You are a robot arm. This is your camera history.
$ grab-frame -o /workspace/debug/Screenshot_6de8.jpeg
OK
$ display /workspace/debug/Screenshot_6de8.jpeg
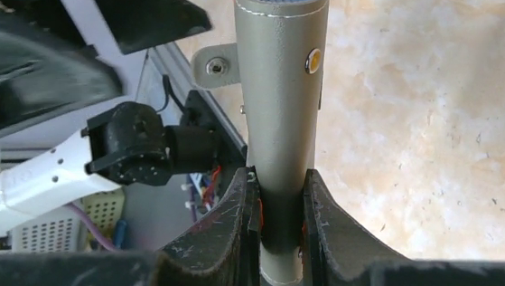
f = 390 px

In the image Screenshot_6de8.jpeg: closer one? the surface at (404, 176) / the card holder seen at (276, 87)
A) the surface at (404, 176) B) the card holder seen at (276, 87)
B) the card holder seen at (276, 87)
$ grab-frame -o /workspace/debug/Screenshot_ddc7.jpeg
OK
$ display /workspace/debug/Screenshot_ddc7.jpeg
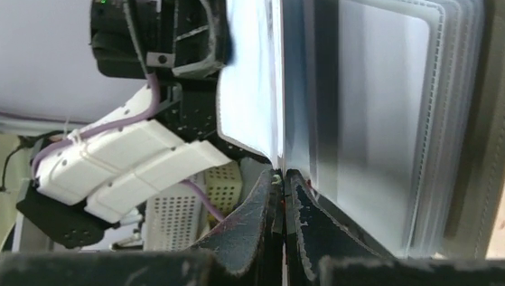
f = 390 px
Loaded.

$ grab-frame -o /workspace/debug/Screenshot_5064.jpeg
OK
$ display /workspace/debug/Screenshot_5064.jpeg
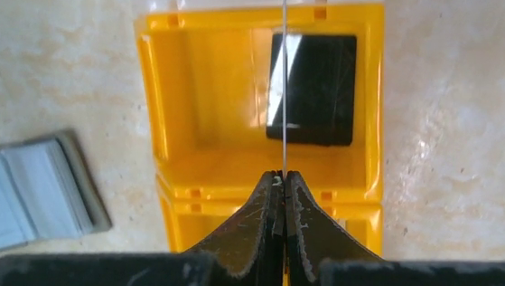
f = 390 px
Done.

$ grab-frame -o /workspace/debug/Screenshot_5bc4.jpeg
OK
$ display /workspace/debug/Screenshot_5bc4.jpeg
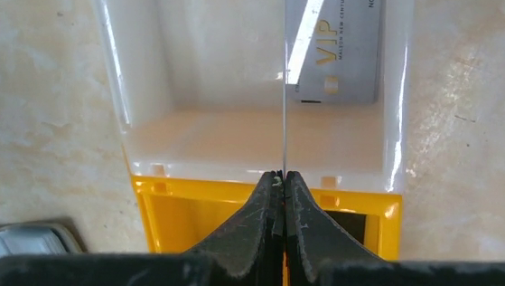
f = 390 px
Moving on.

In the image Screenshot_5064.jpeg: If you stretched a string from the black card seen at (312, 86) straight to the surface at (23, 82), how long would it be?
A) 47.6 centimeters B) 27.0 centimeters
B) 27.0 centimeters
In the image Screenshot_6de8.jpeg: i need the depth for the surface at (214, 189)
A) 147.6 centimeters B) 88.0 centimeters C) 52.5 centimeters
C) 52.5 centimeters
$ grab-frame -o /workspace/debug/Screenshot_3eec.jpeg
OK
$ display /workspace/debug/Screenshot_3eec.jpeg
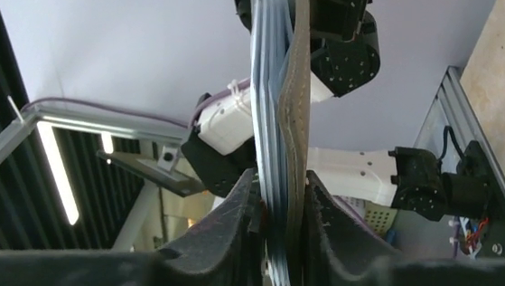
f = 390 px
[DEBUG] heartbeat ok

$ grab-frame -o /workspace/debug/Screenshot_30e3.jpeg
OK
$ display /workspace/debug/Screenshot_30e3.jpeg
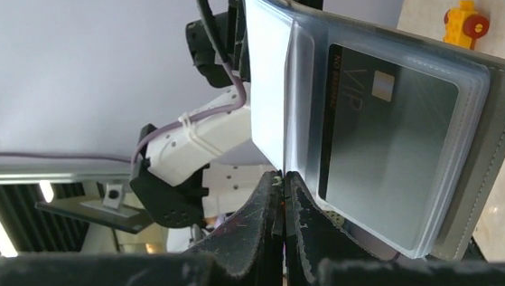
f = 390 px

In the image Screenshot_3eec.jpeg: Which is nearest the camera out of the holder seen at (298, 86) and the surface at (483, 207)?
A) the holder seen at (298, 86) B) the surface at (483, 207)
A) the holder seen at (298, 86)
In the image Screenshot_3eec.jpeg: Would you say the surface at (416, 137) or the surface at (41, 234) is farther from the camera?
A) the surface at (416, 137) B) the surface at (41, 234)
B) the surface at (41, 234)
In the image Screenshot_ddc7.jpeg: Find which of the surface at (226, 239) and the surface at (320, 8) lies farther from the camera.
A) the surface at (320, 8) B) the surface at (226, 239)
A) the surface at (320, 8)
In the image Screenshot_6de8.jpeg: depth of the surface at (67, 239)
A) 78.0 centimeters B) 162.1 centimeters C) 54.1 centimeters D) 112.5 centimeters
A) 78.0 centimeters
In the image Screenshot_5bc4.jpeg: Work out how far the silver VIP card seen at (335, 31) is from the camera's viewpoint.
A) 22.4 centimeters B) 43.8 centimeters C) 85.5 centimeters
A) 22.4 centimeters
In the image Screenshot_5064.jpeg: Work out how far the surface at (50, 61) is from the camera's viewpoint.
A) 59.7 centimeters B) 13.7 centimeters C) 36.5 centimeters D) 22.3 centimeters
C) 36.5 centimeters
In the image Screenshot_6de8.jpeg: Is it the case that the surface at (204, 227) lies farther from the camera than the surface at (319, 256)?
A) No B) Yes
B) Yes
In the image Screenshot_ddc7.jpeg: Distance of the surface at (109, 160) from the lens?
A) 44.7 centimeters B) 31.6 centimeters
A) 44.7 centimeters
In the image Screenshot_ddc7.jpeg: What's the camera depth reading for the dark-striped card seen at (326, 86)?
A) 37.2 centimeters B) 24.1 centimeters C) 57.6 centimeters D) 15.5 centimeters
D) 15.5 centimeters
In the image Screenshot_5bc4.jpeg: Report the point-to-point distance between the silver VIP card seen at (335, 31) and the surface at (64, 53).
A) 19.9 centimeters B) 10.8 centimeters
A) 19.9 centimeters
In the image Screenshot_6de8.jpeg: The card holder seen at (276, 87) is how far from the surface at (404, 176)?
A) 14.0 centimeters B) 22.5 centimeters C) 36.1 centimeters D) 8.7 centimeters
B) 22.5 centimeters
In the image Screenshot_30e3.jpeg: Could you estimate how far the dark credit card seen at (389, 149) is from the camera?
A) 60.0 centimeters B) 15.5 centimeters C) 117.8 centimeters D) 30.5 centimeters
B) 15.5 centimeters
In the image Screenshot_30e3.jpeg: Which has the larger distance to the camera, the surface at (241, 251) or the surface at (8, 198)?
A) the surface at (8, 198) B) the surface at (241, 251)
A) the surface at (8, 198)
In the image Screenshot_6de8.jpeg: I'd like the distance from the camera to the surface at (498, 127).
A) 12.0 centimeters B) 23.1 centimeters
B) 23.1 centimeters
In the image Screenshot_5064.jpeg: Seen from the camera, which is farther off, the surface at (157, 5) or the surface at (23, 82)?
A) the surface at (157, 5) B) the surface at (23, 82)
B) the surface at (23, 82)
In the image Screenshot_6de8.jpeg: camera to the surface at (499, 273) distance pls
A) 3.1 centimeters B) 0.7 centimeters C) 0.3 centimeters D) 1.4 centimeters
A) 3.1 centimeters
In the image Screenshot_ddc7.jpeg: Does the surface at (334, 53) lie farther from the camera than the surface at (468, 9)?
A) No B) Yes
B) Yes
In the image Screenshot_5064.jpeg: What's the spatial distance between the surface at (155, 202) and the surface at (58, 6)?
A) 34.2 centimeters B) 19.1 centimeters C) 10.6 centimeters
B) 19.1 centimeters
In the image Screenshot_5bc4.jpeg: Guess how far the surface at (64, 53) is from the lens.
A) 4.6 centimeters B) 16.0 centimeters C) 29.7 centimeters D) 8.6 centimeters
C) 29.7 centimeters
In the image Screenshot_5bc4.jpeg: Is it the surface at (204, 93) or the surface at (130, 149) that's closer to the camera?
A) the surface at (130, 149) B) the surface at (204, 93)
A) the surface at (130, 149)
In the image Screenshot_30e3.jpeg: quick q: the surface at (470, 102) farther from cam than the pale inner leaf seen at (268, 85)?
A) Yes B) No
B) No
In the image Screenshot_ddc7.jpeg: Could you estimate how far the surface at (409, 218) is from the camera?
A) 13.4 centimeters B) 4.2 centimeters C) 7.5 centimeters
A) 13.4 centimeters
